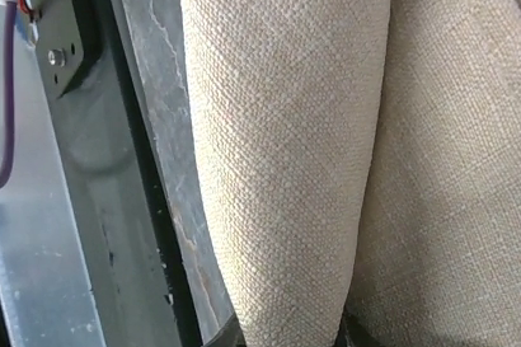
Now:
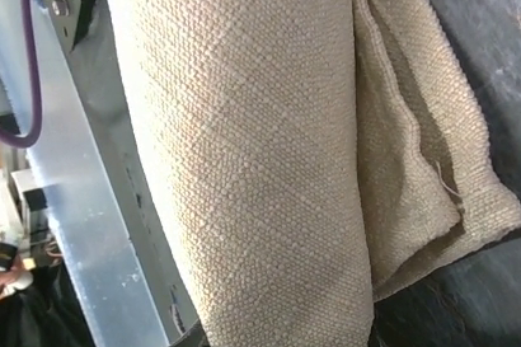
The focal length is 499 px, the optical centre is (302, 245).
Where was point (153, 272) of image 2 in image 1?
[114, 330]
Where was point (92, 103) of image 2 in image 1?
[73, 152]
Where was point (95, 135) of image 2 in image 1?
[70, 181]
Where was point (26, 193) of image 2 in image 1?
out of view
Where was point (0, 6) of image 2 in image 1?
out of view
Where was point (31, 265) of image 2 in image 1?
out of view
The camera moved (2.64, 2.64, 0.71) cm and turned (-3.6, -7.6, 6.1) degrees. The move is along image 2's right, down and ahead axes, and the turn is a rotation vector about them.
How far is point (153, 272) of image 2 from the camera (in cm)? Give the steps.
In image 1: (114, 330)
Lens distortion: small
Corrected for the turn = (114, 330) rotated by (3.6, 7.6, -6.1) degrees = (196, 311)
Disparity in x = 196 − 153 = 43 px
Pixels from centre = 196 − 302 = -106 px
Depth = (focal length × move right − pixels from centre × move ahead) ÷ disparity = (499 × 2.64 − (-106) × 0.71) ÷ 43 = (1317.36 − (-75.26)) ÷ 43 = 1392.62 ÷ 43 = 32.4 cm
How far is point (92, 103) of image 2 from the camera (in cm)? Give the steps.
In image 1: (73, 152)
Lens distortion: small
Corrected for the turn = (73, 152) rotated by (3.6, 7.6, -6.1) degrees = (137, 145)
Disparity in x = 137 − 92 = 45 px
Pixels from centre = 137 − 302 = -165 px
Depth = (focal length × move right − pixels from centre × move ahead) ÷ disparity = (499 × 2.64 − (-165) × 0.71) ÷ 45 = (1317.36 − (-117.15)) ÷ 45 = 1434.51 ÷ 45 = 31.9 cm
